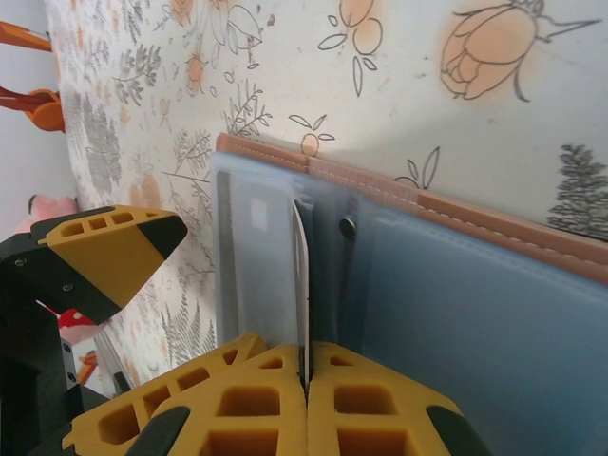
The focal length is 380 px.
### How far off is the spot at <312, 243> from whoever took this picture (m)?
approx. 0.118 meters

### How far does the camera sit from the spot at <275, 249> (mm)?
approx. 135 millimeters

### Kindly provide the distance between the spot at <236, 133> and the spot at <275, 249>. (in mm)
approx. 55 millimeters

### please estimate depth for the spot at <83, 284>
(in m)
approx. 0.193 meters

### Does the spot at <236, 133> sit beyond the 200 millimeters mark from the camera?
no

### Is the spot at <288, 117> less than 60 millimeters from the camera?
no

